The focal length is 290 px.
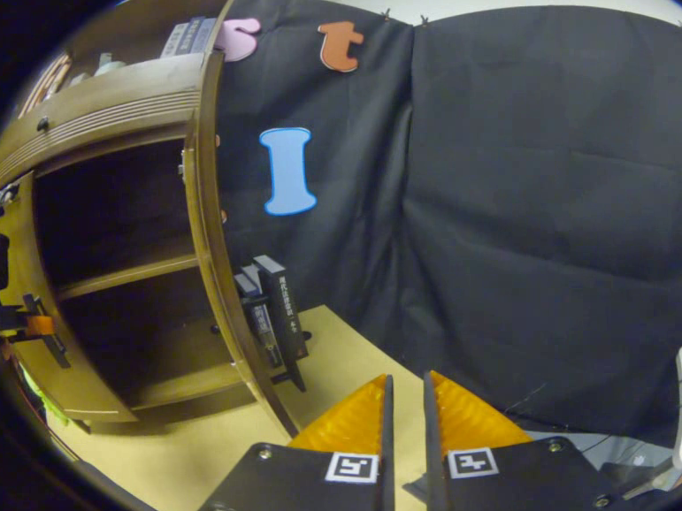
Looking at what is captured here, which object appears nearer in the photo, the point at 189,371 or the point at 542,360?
the point at 189,371

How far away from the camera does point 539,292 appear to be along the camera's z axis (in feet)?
1.980

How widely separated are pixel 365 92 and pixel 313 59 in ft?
0.806

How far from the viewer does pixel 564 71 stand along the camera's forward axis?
399 millimetres

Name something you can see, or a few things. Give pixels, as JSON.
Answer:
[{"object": "tan floor", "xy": [204, 456]}, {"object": "cabinet", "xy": [98, 112]}]

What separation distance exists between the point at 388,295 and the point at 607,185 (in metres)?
0.881

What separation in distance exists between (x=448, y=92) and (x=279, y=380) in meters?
1.067

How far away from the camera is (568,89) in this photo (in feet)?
1.361

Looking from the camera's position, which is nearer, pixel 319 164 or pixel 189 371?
pixel 189 371

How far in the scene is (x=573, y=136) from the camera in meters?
0.449

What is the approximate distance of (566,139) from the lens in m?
0.468

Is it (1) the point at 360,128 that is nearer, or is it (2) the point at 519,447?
(2) the point at 519,447

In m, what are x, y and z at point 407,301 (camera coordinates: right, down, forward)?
(0.264, 0.210, 1.104)

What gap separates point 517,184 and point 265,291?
687mm

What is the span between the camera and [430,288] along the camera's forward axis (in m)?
1.001

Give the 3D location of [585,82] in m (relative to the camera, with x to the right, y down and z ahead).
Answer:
(0.558, -0.504, 0.366)

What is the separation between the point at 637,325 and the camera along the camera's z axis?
37.1cm

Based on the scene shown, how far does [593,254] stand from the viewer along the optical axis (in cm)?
46.5
